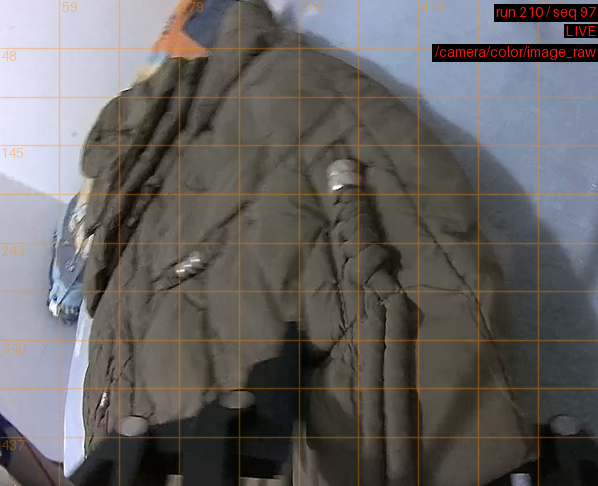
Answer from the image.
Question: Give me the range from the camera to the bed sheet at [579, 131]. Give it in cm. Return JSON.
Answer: {"estimate_cm": 8.4}

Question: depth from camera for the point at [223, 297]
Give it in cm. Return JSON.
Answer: {"estimate_cm": 15.8}

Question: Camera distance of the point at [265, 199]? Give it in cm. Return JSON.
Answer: {"estimate_cm": 15.3}

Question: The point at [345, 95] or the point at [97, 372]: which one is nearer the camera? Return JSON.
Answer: {"estimate": "point at [345, 95]"}

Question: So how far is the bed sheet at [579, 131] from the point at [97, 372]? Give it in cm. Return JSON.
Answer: {"estimate_cm": 47.2}

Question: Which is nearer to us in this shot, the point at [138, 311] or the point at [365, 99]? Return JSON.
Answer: {"estimate": "point at [365, 99]"}

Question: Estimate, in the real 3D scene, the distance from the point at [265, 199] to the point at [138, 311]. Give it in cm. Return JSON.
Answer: {"estimate_cm": 18.4}

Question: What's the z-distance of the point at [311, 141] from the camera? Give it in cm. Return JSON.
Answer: {"estimate_cm": 15.0}

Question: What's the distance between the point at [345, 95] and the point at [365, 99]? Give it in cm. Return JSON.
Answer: {"estimate_cm": 1.3}

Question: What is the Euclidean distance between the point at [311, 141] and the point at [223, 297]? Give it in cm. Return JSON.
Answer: {"estimate_cm": 8.0}

